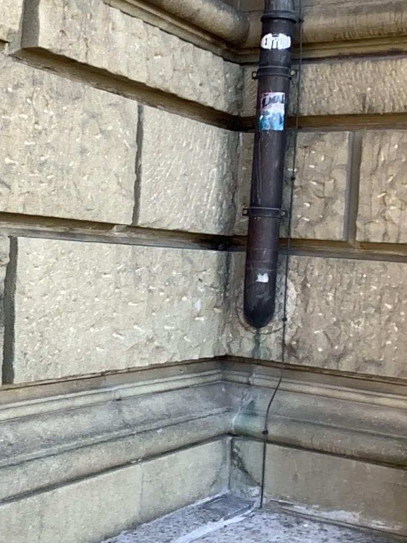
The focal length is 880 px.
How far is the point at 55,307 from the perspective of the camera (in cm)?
283

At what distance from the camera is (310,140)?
140 inches

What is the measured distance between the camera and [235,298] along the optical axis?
370 cm

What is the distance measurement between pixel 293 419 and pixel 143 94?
1.40m

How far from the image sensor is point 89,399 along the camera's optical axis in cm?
303

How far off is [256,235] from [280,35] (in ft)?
2.77

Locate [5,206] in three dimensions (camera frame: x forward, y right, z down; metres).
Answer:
(2.54, -0.57, -0.19)

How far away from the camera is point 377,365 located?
3405 mm

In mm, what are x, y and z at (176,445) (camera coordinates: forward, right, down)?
(3308, -98, 640)

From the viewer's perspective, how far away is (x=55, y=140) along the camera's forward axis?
2745mm

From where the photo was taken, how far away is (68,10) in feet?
9.02

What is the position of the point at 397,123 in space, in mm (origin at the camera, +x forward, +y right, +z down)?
(3365, 751, -571)

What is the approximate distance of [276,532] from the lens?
3119 millimetres

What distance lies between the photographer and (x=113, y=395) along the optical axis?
315 cm
